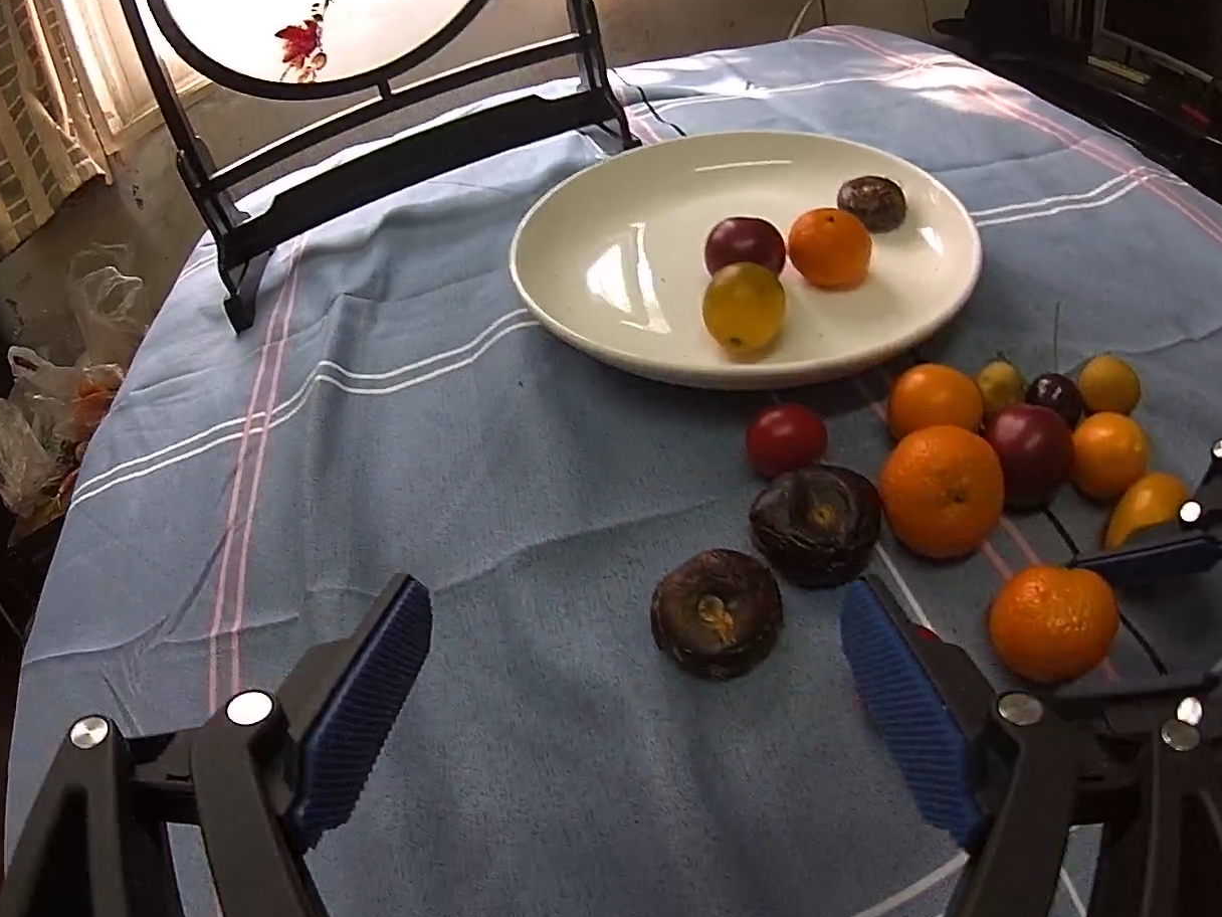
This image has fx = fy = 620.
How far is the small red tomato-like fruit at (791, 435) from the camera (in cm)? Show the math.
Physical span ≈ 3.2 cm
Edges: (746, 451), (824, 425)
Span in the image = sqrt((824 - 746)^2 + (451 - 425)^2) = 82 px
Depth = focal length * physical span / span in the image = 620 * 3.2 / 82 = 24.2 cm
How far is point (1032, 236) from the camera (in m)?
0.33
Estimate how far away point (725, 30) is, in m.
1.07
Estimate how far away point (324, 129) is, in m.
0.41
